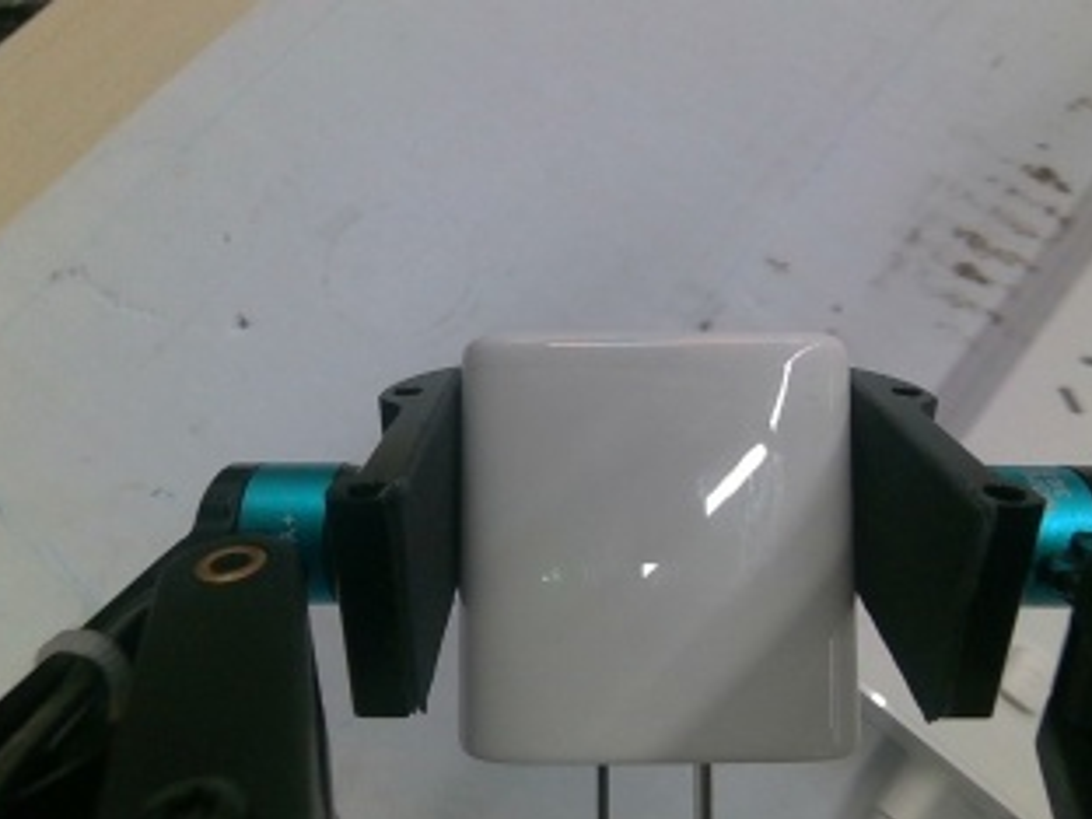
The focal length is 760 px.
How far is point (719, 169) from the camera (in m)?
0.254
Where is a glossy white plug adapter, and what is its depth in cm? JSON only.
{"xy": [659, 565], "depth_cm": 9.3}
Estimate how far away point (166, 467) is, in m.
0.233
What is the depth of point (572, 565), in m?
0.093
